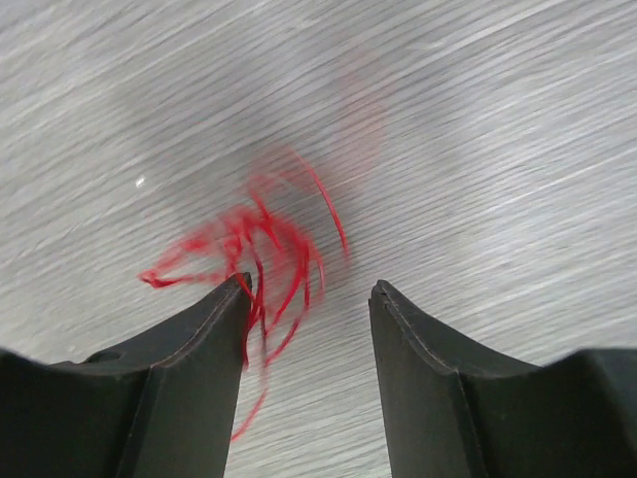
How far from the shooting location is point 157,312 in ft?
0.618

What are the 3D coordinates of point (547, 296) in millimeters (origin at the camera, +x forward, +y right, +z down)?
(175, 100, 25)

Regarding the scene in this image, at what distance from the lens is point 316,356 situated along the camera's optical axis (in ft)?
0.615

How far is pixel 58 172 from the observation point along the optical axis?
178mm

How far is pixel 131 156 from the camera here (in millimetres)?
174

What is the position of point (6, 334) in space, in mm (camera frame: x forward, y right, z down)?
(196, -154, 47)

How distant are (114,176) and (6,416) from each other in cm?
15.8

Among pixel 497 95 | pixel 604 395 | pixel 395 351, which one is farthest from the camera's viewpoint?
pixel 497 95

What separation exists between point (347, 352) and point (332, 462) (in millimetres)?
60

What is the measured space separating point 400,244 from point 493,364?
103mm

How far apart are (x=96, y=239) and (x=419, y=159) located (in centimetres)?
14.8

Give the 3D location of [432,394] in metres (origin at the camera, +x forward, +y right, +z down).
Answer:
(0.073, 0.021, 0.028)

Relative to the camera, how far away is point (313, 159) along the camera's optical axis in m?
0.169

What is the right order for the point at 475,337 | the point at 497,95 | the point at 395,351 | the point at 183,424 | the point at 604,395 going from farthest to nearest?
1. the point at 475,337
2. the point at 497,95
3. the point at 395,351
4. the point at 183,424
5. the point at 604,395

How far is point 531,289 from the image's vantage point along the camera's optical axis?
0.175 m

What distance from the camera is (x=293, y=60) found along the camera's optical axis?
162 mm

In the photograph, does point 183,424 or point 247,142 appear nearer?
point 183,424

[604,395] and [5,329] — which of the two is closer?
[604,395]

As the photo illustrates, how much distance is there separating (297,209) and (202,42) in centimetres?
7.8

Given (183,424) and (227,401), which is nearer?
(183,424)

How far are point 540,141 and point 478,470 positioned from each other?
0.142m

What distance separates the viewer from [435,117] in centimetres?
16.3

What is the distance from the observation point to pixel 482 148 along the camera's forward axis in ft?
0.538
